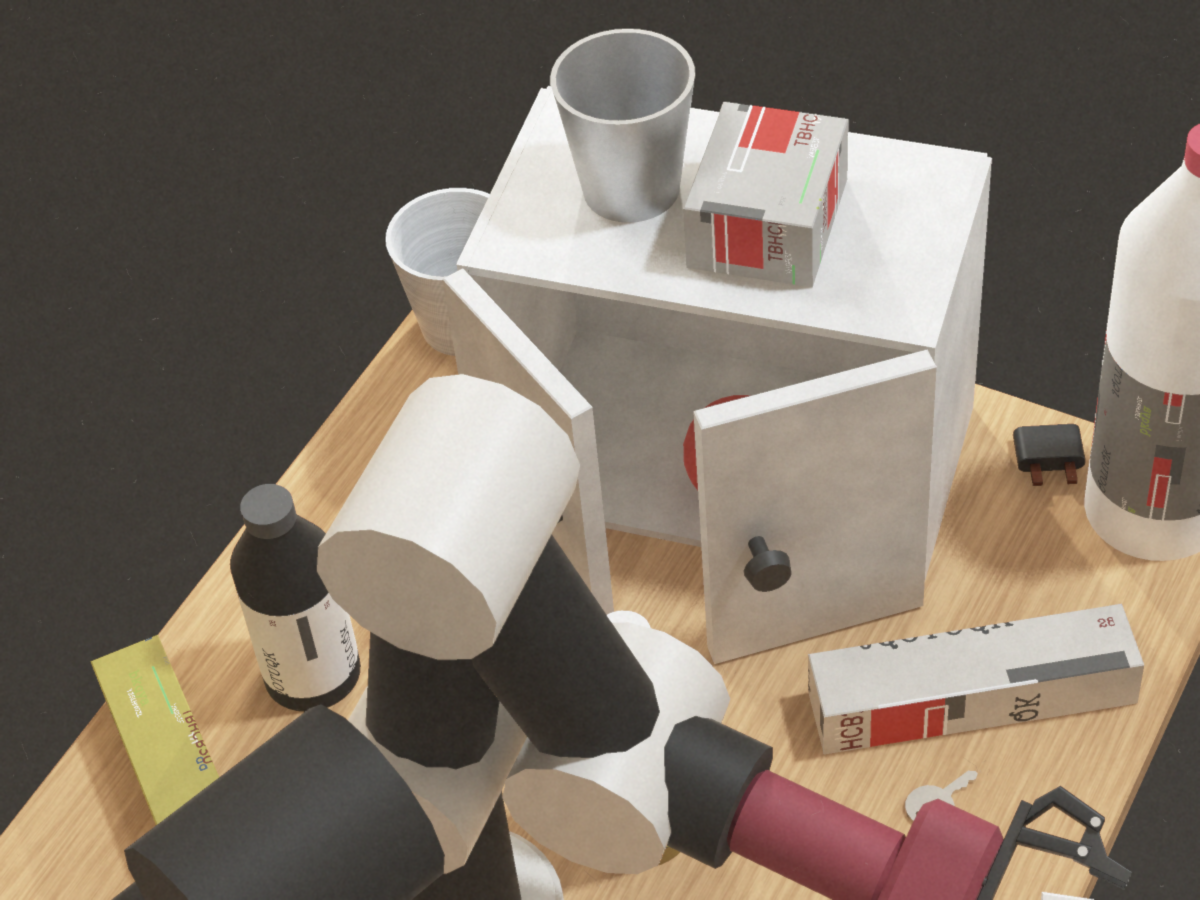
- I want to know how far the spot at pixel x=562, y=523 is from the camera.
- The distance between the lens and the spot at pixel x=562, y=523 is 1.42 m.
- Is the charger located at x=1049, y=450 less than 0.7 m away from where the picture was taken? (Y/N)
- N.
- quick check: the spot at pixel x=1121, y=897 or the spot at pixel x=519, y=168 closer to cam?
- Comparing the spot at pixel x=1121, y=897 with the spot at pixel x=519, y=168, the nearer to the camera is the spot at pixel x=519, y=168.
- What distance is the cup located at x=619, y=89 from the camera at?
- The cup located at x=619, y=89 has a depth from the camera of 1.41 m.
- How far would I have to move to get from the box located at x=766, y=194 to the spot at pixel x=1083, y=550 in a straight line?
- Between the box located at x=766, y=194 and the spot at pixel x=1083, y=550, the distance is 0.34 m.
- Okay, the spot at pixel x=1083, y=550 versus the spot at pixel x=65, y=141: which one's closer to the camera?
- When the spot at pixel x=1083, y=550 and the spot at pixel x=65, y=141 are compared by distance to the camera, the closer is the spot at pixel x=1083, y=550.
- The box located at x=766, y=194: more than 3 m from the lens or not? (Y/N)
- N.
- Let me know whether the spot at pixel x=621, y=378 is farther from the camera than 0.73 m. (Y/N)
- Y.
